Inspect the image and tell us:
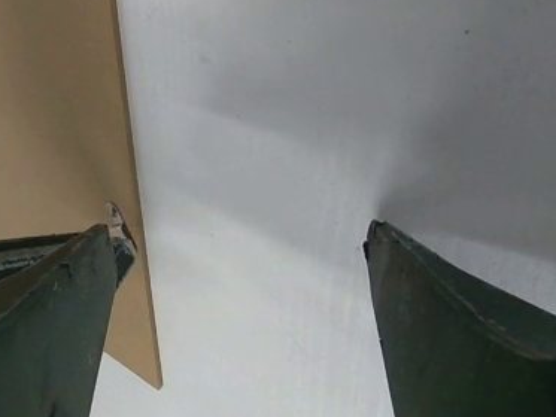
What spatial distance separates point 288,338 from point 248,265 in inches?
1.15

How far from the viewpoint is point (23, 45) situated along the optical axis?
218mm

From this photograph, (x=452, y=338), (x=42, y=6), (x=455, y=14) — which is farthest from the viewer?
(x=42, y=6)

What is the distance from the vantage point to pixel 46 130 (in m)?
0.235

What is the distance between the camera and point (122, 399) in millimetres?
306

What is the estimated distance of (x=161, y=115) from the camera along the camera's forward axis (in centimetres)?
19.1

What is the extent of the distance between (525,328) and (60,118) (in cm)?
19.3

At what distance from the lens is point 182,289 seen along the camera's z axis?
22.8 cm

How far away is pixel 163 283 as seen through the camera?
0.235 meters

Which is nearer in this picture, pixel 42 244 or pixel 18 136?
pixel 42 244

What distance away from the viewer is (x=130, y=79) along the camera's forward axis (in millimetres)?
192

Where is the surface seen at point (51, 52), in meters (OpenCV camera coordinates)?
(-0.085, -0.059, 0.210)

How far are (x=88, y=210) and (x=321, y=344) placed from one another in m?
0.116

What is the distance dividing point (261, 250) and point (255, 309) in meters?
0.027

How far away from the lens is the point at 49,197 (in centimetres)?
25.9

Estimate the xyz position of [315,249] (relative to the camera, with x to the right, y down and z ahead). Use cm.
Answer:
(1.1, 1.2, 17.7)

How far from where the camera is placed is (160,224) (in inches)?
8.59

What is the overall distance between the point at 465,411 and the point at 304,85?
0.091 m

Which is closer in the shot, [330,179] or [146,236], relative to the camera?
[330,179]

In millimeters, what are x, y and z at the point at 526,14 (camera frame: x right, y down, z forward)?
(48, -38, 112)

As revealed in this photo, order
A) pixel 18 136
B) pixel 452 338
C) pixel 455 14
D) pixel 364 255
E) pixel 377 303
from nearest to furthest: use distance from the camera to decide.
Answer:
1. pixel 452 338
2. pixel 455 14
3. pixel 377 303
4. pixel 364 255
5. pixel 18 136

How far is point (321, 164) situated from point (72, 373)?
83mm
